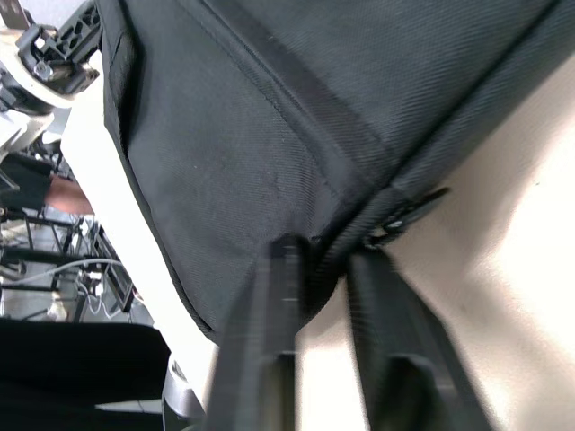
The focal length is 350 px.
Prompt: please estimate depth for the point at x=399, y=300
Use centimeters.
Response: That's 7.0cm.

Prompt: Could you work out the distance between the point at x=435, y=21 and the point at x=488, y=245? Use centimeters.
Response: ~6.6cm

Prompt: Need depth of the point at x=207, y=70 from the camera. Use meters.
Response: That's 0.133m.

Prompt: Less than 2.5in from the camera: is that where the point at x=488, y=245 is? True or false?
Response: false

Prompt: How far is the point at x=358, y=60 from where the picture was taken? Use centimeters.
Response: It's roughly 8.8cm from the lens.

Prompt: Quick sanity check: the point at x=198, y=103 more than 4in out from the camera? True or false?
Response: true

